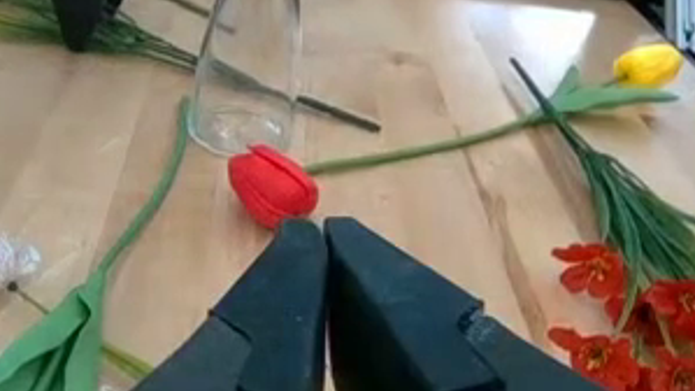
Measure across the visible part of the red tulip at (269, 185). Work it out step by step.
Physical size ≈ 3.2 cm
Opposite edges: (240, 202), (301, 168)
Size in the image = √((301 − 240)² + (202 − 168)²) = 70 px
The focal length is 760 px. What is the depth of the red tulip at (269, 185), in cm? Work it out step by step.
Distance = focal length × physical size / size in the image = 760 × 3.2 / 70 = 34.7 cm
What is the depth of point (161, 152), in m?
0.399
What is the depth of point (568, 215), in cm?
39.9
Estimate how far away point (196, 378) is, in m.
0.062
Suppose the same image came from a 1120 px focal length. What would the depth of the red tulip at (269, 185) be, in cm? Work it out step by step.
Distance = focal length × physical size / size in the image = 1120 × 3.2 / 70 = 51.2 cm
